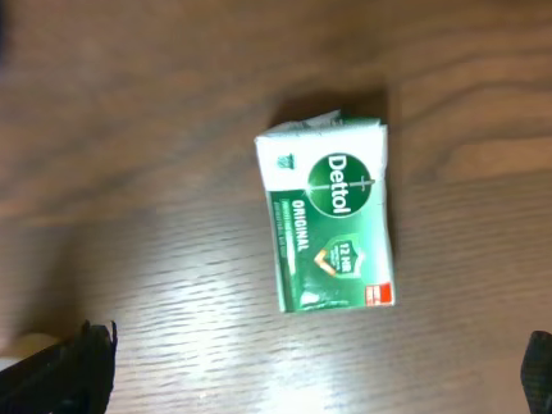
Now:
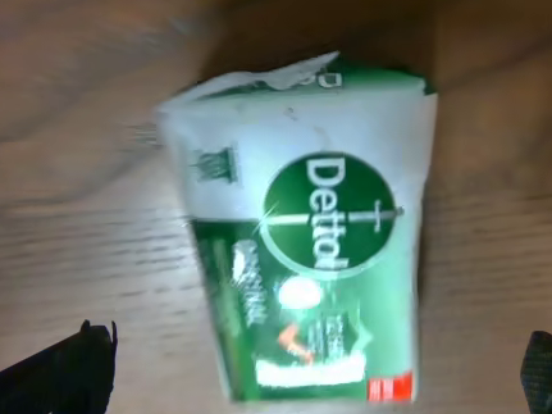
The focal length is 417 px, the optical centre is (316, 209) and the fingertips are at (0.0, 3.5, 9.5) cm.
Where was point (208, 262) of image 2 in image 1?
[278, 215]
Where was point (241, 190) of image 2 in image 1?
[297, 173]
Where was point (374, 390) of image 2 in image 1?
[369, 295]
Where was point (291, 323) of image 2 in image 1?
[321, 249]
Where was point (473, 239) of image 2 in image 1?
[419, 212]
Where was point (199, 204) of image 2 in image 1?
[275, 182]
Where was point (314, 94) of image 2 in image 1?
[330, 128]
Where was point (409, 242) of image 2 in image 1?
[380, 198]
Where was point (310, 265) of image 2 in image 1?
[331, 212]
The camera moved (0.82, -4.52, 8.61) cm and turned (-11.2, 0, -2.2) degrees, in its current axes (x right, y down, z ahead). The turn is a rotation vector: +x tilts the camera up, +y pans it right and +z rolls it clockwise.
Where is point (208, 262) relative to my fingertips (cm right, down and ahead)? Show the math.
In image 1: (278, 215)
Lens distortion: small
Without the rotation = (278, 215) rotated by (11.2, 0, 2.2) degrees = (279, 131)
Shift in y = 131 - 262 = -131 px
Pixels from centre = 131 - 209 = -78 px
Depth = (focal length * move down - pixels from centre * move ahead) / shift = (417 * (-4.52) - (-78) * 8.61) / (-131) = (-1884.84 - (-671.58)) / (-131) = -1213.26 / (-131) = 9.3 cm
Right of the camera = (x - centre x) * depth / focal length = (208 - 316) * 9.3 / 417 = -2.4 cm
Down from the camera = (y - centre y) * depth / focal length = (262 - 209) * 9.3 / 417 = 1.2 cm
Offset = (right, down, depth) - fingertips = (-2.4, 1.2, 9.3) - (0.0, 3.5, 9.5) = (-2.4, -2.3, -0.2) cm
Between the fingers? no
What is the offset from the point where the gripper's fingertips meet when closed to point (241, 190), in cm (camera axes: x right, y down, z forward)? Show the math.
In image 1: (297, 173)
Lens distortion: small
Without the rotation = (297, 173) rotated by (11.2, 0, 2.2) degrees = (299, 88)
Shift in y = 88 - 190 = -102 px
Pixels from centre = 88 - 209 = -121 px
Depth = (focal length * move down - pixels from centre * move ahead) / shift = (417 * (-4.52) - (-121) * 8.61) / (-102) = (-1884.84 - (-1041.81)) / (-102) = -843.03 / (-102) = 8.3 cm
Right of the camera = (x - centre x) * depth / focal length = (241 - 316) * 8.3 / 417 = -1.5 cm
Down from the camera = (y - centre y) * depth / focal length = (190 - 209) * 8.3 / 417 = -0.4 cm
Offset = (right, down, depth) - fingertips = (-1.5, -0.4, 8.3) - (0.0, 3.5, 9.5) = (-1.5, -3.9, -1.2) cm
Between the fingers? no
